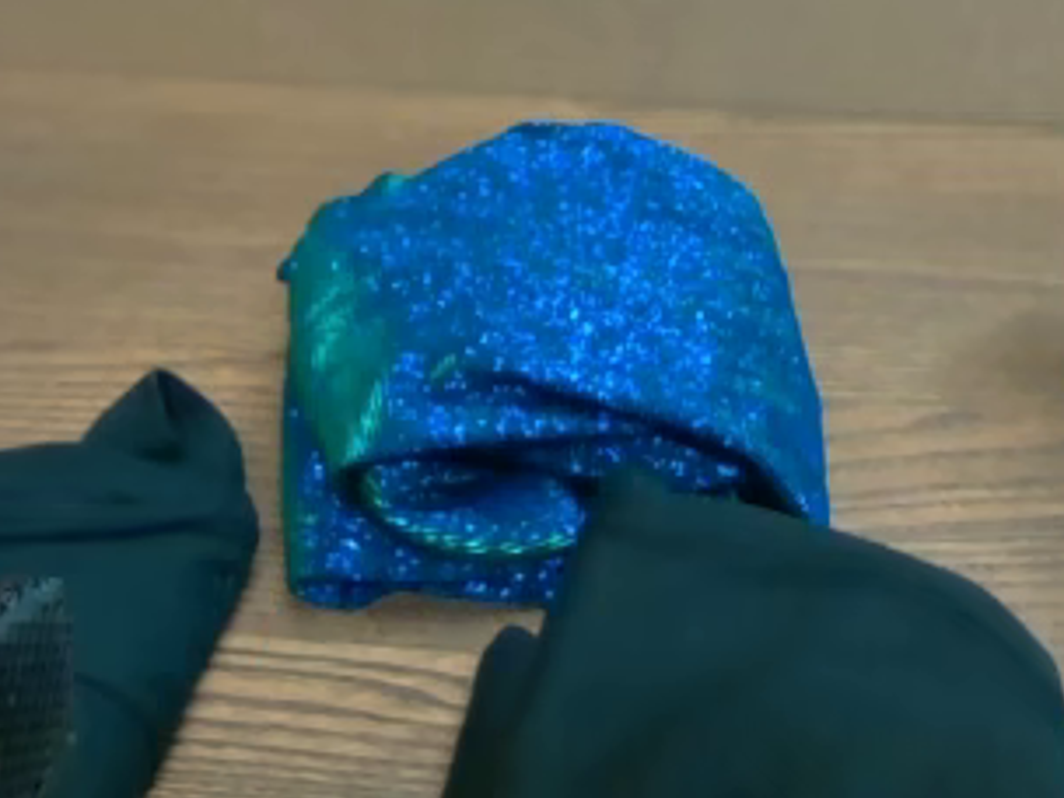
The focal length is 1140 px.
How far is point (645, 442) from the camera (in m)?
0.294
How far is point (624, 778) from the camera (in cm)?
21.7
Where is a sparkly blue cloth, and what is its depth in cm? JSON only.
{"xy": [540, 295], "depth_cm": 32.0}
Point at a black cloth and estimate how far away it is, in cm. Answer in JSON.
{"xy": [782, 705], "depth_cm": 23.0}
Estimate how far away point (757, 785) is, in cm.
21.5
